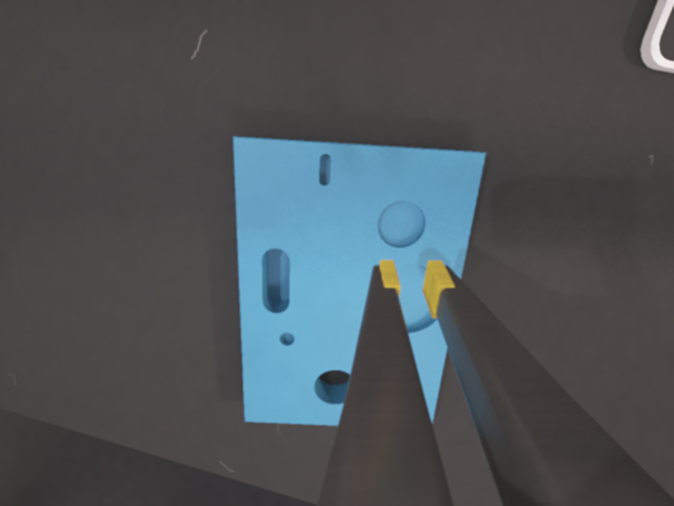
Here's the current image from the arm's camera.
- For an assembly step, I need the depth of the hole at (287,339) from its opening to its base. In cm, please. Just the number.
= 0.5
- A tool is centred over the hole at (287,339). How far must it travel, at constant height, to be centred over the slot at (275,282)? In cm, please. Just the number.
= 3.5
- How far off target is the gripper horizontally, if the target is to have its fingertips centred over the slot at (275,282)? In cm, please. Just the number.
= 6.2
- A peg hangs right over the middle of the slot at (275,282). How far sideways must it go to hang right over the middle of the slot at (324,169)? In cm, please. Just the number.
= 6.3
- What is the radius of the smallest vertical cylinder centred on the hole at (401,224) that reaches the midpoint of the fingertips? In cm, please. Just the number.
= 1.0
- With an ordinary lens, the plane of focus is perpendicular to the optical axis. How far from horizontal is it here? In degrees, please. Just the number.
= 19
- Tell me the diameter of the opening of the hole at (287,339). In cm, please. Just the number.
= 0.9
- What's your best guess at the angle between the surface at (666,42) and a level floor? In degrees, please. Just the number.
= 0
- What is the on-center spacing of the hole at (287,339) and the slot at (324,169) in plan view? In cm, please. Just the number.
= 9.5
